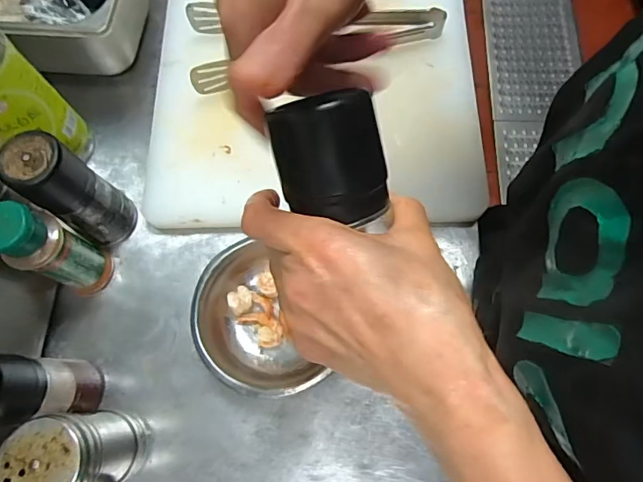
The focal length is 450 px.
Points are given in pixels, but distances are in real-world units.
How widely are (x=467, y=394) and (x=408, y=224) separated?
8.2 centimetres

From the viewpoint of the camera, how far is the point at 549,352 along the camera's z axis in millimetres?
209

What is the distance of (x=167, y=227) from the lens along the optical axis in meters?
0.470

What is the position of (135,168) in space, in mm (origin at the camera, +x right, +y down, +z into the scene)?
(-202, -78, 498)

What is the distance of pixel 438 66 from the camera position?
1.635 feet

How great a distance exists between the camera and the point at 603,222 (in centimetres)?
20.5

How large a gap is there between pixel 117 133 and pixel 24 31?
12.1cm

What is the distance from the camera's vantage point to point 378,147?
0.216 meters

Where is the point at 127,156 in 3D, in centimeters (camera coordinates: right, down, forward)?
(-21.3, -9.3, 50.5)

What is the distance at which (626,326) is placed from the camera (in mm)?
170

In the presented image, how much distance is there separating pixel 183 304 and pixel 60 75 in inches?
12.48

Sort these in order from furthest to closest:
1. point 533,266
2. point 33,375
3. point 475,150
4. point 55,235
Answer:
point 475,150 → point 55,235 → point 33,375 → point 533,266

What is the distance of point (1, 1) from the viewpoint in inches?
20.55

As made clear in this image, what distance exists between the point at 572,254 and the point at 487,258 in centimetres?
19.4

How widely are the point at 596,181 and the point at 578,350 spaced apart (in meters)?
0.080

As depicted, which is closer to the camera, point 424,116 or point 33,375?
point 33,375

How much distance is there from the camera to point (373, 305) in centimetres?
18.3

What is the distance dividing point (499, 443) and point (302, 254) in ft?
0.354

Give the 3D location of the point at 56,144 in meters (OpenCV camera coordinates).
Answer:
(-0.209, -0.076, 0.364)

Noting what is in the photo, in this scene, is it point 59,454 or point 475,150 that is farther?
point 475,150

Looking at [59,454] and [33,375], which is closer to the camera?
[59,454]

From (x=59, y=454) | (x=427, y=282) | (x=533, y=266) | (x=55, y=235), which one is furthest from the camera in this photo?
(x=55, y=235)

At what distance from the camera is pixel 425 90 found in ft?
1.585
